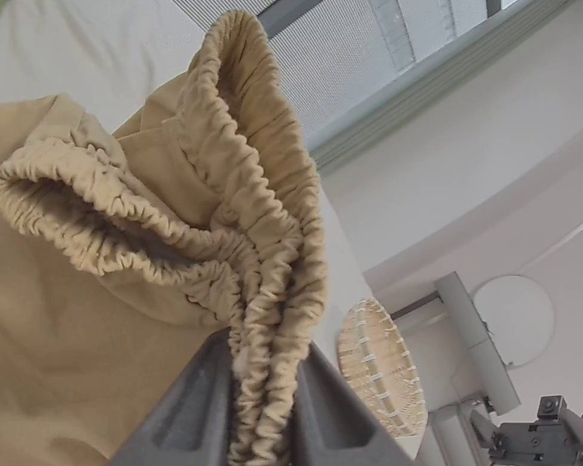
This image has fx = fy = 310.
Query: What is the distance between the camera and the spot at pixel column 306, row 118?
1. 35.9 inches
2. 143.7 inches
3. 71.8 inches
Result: 3
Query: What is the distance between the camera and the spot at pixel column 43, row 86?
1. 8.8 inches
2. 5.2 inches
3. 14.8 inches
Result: 1
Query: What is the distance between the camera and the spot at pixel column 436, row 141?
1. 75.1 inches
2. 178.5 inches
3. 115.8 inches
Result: 1
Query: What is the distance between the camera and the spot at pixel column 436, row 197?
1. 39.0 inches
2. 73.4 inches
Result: 2
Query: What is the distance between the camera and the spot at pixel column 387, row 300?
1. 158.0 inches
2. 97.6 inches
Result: 2
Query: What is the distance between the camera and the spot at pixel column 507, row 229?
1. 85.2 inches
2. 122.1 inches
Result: 1
